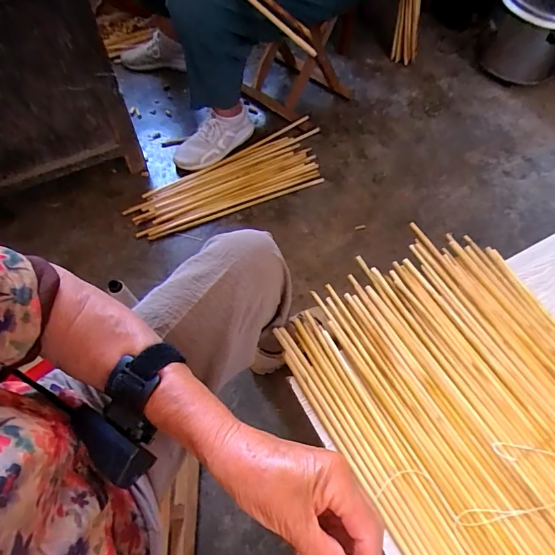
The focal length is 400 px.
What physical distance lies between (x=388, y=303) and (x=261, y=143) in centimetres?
68.4

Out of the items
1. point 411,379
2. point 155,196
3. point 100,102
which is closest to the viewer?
point 411,379

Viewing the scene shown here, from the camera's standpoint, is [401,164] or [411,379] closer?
[411,379]

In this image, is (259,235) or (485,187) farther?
(485,187)

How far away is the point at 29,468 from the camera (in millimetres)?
241

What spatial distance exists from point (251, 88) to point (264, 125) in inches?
5.38

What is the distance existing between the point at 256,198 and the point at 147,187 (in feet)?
0.961

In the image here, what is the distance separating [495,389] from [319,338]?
233mm

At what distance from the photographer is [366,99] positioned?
1.252 meters

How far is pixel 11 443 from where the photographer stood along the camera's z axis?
0.241 metres

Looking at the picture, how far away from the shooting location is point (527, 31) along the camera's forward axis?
1.109m

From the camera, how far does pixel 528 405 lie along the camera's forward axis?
0.498 m

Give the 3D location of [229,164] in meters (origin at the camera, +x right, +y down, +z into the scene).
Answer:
(-0.129, -0.304, 1.067)

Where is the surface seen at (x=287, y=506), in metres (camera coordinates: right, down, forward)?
(0.006, 0.141, 0.243)

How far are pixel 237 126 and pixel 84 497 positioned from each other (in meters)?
0.963

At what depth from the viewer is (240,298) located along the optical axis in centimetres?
44.2

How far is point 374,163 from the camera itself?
3.643 feet

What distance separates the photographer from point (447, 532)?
432 millimetres

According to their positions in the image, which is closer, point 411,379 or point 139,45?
point 411,379

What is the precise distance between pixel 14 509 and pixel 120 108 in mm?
890

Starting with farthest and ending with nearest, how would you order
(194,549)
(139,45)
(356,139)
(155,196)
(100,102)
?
(139,45) → (356,139) → (155,196) → (100,102) → (194,549)

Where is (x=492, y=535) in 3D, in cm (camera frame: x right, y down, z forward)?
(23.4, 28.1, 43.0)

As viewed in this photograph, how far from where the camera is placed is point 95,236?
3.129ft
